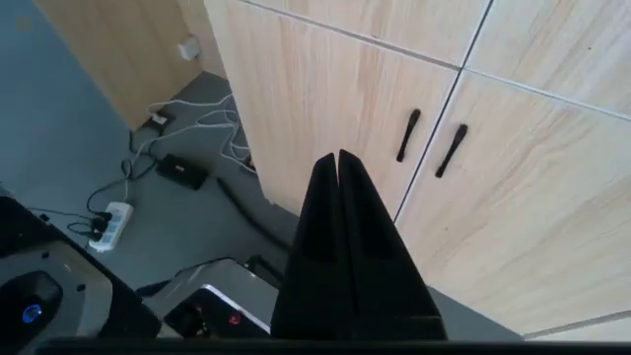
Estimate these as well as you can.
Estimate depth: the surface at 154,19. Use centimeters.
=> 132.3
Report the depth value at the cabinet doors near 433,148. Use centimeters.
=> 58.1
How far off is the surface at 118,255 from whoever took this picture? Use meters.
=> 1.221
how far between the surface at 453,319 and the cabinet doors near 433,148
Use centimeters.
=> 73.4
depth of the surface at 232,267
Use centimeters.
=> 106.3
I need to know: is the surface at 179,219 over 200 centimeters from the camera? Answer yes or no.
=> no
